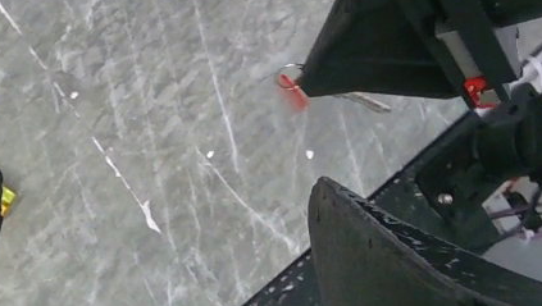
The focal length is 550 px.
Which of these is closer to the viewer: the spot at pixel x=390, y=238 or the spot at pixel x=91, y=85?
I'd say the spot at pixel x=390, y=238.
Tell me the distance from the viewpoint to the spot at pixel x=361, y=112. (in mm)
The spot at pixel x=361, y=112 sits about 617 mm away.
I'd like the distance from the camera to the spot at pixel x=509, y=108. (in mm)
Looks like 624 mm.
Length of the straight line joining the spot at pixel x=361, y=112 and the spot at pixel x=363, y=178 in mm?
They're about 71 mm apart.
Tell me the distance from the viewpoint to the spot at pixel x=363, y=178. (in mm)
Depth: 608 mm.
Tell me how far into the scene the spot at pixel x=50, y=30 sits, measured from the camera. (in mm)
It's 495 mm away.
the depth at the spot at pixel x=534, y=141 in mm?
Around 555 mm.
